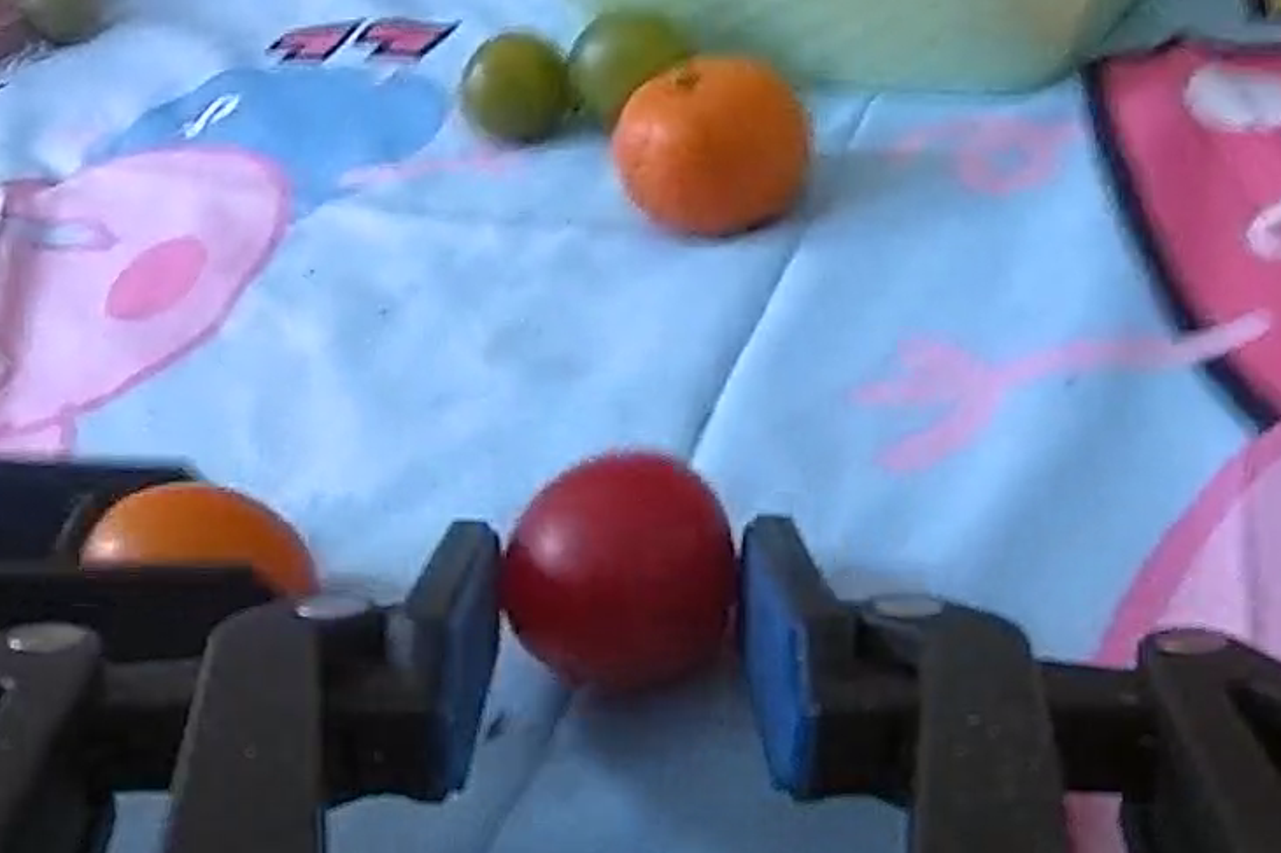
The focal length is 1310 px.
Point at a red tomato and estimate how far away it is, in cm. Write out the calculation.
Location: (619, 568)
Edge pixels: (618, 451), (618, 696)
Span in pixels = 696 − 451 = 245 px
True span ≈ 2.8 cm
Depth = focal length × true span ÷ span in pixels = 1310 × 2.8 ÷ 245 = 15.0 cm
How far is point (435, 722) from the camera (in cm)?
9.6
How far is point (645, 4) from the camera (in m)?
0.320
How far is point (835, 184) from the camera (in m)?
0.264
